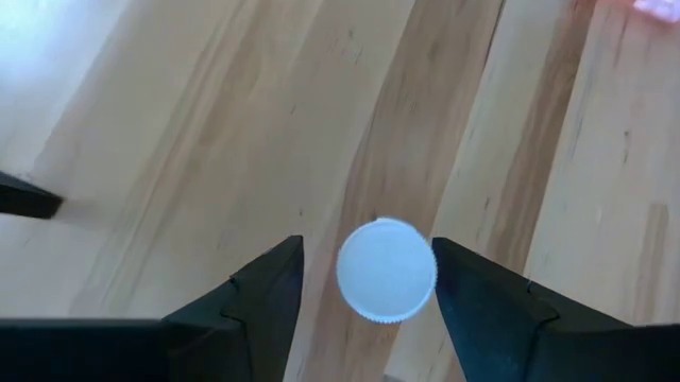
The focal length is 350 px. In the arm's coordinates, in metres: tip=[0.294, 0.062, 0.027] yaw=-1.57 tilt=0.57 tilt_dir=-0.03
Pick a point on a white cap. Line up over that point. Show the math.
White cap: pixel (387, 270)
Spot straight below the gripper: (374, 253)
Gap right in the image ≈ 0.001 m
Gap up in the image ≈ -0.006 m
Image right, in the arm's axes = (cos(yaw), sin(yaw)) = (cos(-1.57), sin(-1.57)) = (0.001, -1.000)
Image up, in the arm's axes = (-sin(yaw), cos(yaw)) = (1.000, 0.001)
Move = gap right · image right + gap up · image up = 0.001 · (0.001, -1.000) + (-0.006) · (1.000, 0.001) = (-0.006, -0.001) m
Goal = tip + move = (0.294, 0.062) + (-0.006, -0.001) = (0.288, 0.061) m
Length of the move = √((-0.006)² + (-0.001)²) = 0.006 m
Already lined up (within 0.02 m)? 0.006 < 0.02, so yes
